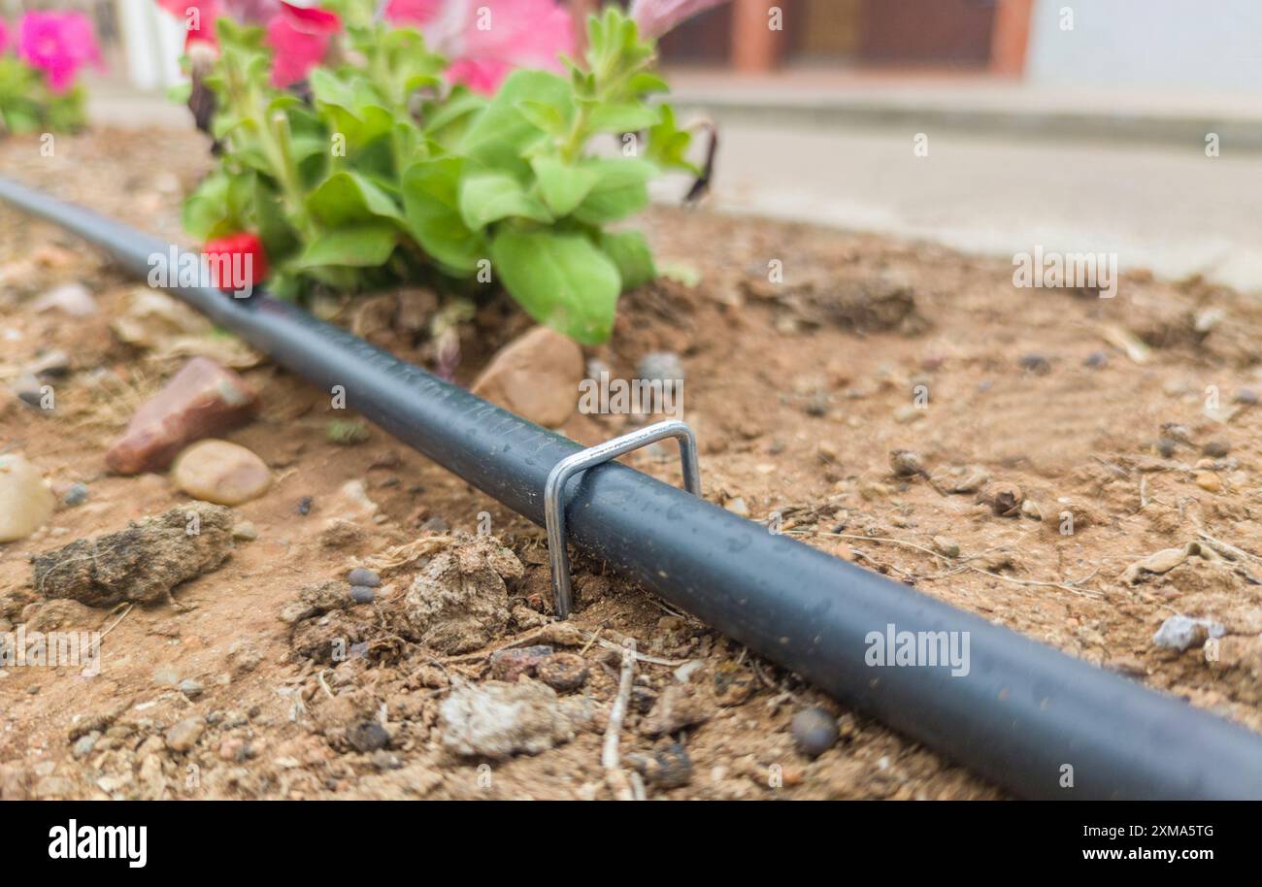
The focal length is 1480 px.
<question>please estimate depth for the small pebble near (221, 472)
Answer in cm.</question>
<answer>Approx. 42.6 centimetres.</answer>
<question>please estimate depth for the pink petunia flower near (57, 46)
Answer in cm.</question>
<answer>Approx. 91.4 centimetres.</answer>
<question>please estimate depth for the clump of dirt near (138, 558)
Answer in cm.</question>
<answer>Approx. 37.7 centimetres.</answer>
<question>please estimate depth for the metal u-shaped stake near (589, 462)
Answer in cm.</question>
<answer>Approx. 36.0 centimetres.</answer>
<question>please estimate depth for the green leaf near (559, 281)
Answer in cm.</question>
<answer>Approx. 44.3 centimetres.</answer>
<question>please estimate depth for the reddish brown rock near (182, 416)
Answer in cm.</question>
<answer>Approx. 44.2 centimetres.</answer>
